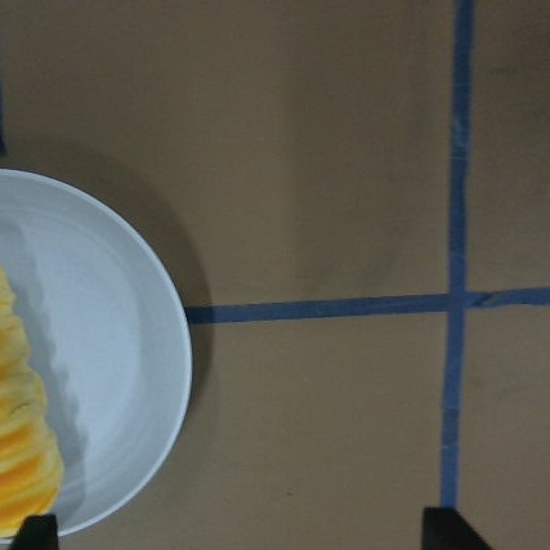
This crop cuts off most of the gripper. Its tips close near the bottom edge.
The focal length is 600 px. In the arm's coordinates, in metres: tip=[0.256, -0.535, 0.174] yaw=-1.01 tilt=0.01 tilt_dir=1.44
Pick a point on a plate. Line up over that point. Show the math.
Plate: at (99, 308)
Spot straight below the gripper: (216, 379)
Gap right in the picture ≈ -0.064 m
Gap up in the picture ≈ 0.041 m
Picture right, in the arm's axes = (cos(yaw), sin(yaw)) = (cos(-1.01), sin(-1.01)) = (0.532, -0.847)
Picture up, in the arm's axes = (-sin(yaw), cos(yaw)) = (0.847, 0.532)
Move = gap right × picture right + gap up × picture up = -0.064 × (0.532, -0.847) + 0.041 × (0.847, 0.532) = (0.001, 0.076) m
New position = tip + move = (0.256, -0.535) + (0.001, 0.076) = (0.257, -0.459) m
Distance to move = √(0.001² + 0.076²) = 0.076 m
Already lined up (within 0.02 m)? 0.076 ≥ 0.02, so no
